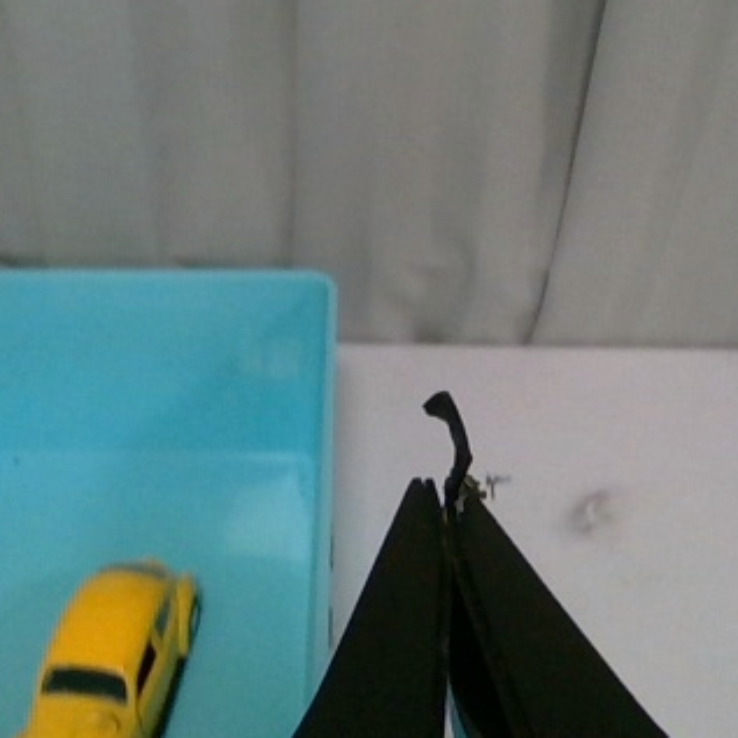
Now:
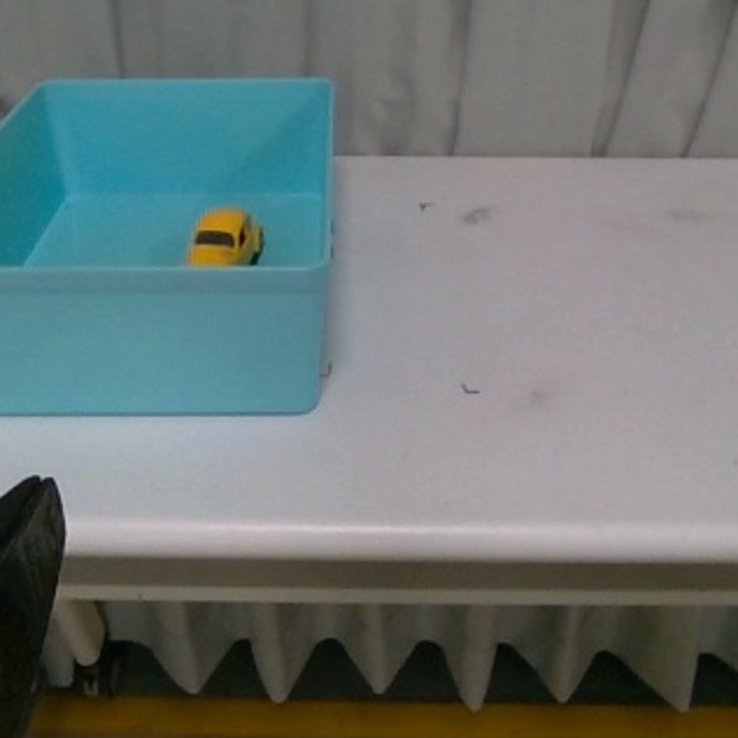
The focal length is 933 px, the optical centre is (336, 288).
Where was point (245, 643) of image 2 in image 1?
hidden
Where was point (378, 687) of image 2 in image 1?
hidden
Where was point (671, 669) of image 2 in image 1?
hidden
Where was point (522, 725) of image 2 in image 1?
hidden
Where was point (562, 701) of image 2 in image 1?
hidden
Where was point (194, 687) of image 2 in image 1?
hidden
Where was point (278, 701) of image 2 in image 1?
hidden
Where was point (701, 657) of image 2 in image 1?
hidden
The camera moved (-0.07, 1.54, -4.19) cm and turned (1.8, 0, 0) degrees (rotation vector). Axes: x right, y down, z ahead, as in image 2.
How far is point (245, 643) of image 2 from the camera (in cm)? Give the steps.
Match in image 1: hidden, so can't triangulate
Depth ≈ 105.2 cm
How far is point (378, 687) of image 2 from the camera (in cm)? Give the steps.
Match in image 1: hidden, so can't triangulate
Depth ≈ 100.6 cm
